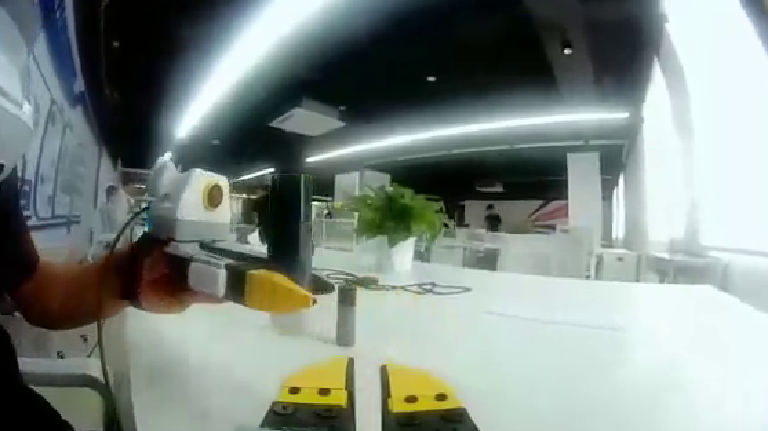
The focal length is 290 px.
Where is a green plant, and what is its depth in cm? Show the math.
Pixel: (397, 212)
Edge pixels: (391, 185), (397, 242)
Apparent size = sqrt((397 - 391)^2 + (242 - 185)^2) = 57 px
True size ≈ 20.6 cm
Depth = focal length * true size / apparent size = 290 * 20.6 / 57 = 104.8 cm
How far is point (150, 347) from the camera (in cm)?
24.5
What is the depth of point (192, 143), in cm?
460.8
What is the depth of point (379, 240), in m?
1.038
